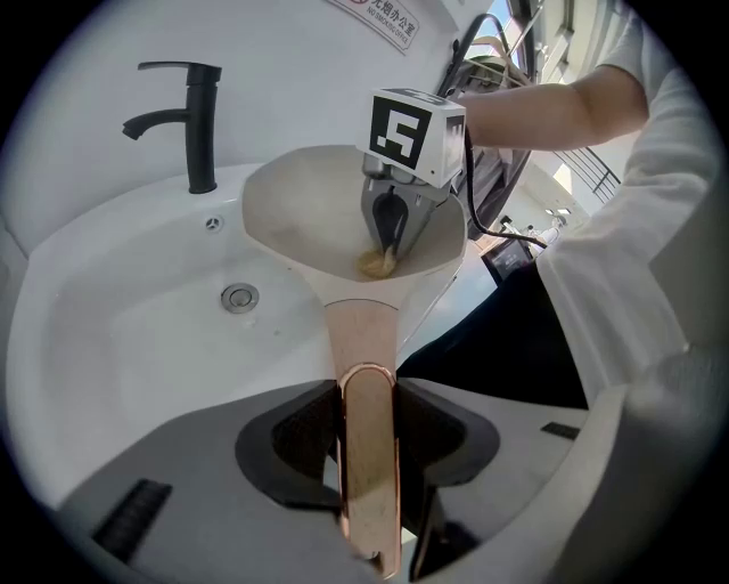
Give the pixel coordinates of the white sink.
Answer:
(125,342)

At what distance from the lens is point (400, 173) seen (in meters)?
0.162

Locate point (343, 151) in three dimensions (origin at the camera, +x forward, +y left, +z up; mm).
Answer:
(267, 41, 275)

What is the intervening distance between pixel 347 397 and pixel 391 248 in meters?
0.201

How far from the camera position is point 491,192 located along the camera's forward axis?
1.606 feet

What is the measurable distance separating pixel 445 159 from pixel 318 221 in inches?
8.81

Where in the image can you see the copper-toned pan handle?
[365,342]

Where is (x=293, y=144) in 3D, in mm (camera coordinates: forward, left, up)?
(287, 158, 334)

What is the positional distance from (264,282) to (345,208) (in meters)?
0.194

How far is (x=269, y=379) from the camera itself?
17.7 centimetres

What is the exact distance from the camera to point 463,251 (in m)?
0.181

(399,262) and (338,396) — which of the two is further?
(399,262)

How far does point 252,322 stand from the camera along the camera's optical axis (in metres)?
0.211

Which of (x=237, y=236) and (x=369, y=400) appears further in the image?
(x=237, y=236)

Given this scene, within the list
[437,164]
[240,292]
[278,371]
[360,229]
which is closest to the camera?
[437,164]

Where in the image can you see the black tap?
(197,114)

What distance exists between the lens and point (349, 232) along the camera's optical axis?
288 mm

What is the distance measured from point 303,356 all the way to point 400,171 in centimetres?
24.5

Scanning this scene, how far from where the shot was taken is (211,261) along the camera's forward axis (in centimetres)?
21.6

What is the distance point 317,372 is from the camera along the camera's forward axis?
0.195 meters

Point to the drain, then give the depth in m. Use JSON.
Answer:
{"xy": [238, 298], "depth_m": 0.224}
